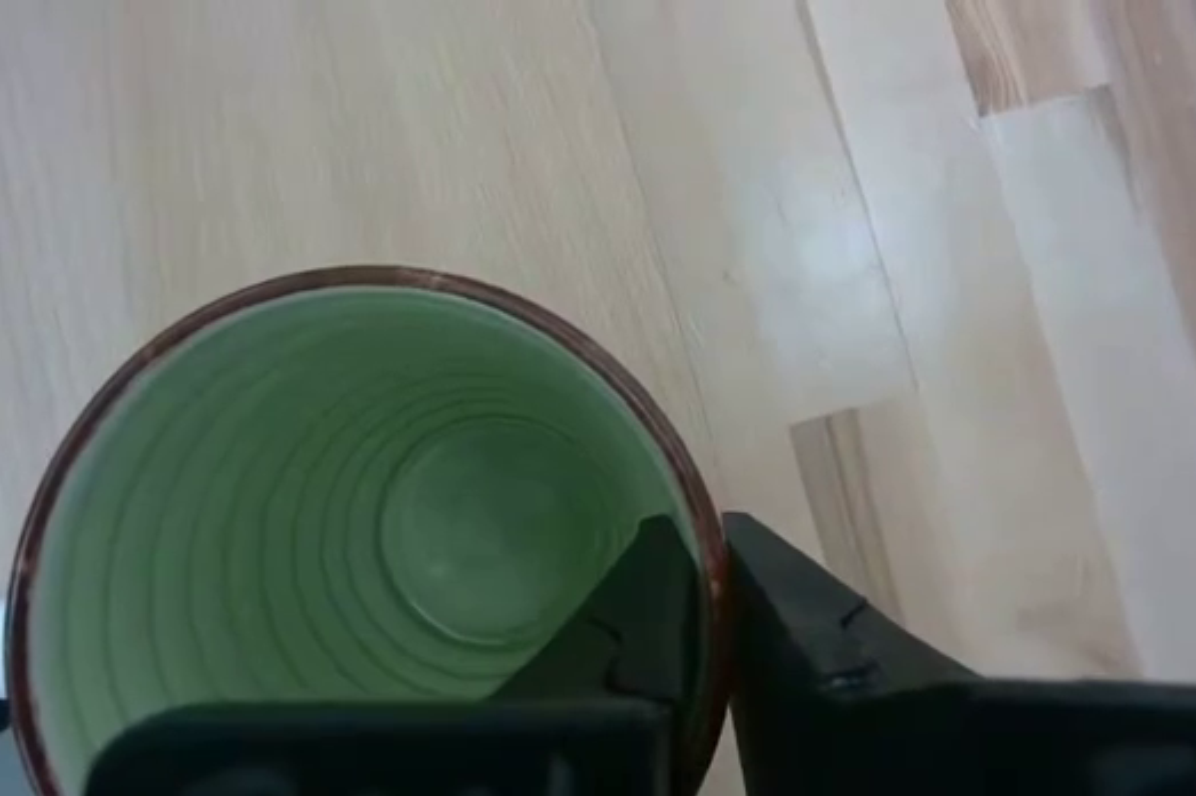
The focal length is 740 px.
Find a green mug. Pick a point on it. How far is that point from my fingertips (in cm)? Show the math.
Where the fingertips would meet: at (687, 540), depth ≈ 10.9 cm
Green mug: at (362, 472), depth ≈ 15.1 cm
Forward = object depth − fingertip depth = 15.1 − 10.9 = 4.2 cm
Right of the fingertips ≈ -6.2 cm
Down from the fingertips ≈ -0.7 cm
Total distance = √(forward² + right² + down²) = √(4.2² + (-6.2)² + (-0.7)²) = 7.5 cm
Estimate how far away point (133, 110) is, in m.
0.20
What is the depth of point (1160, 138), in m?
0.24
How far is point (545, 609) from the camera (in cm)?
17.3
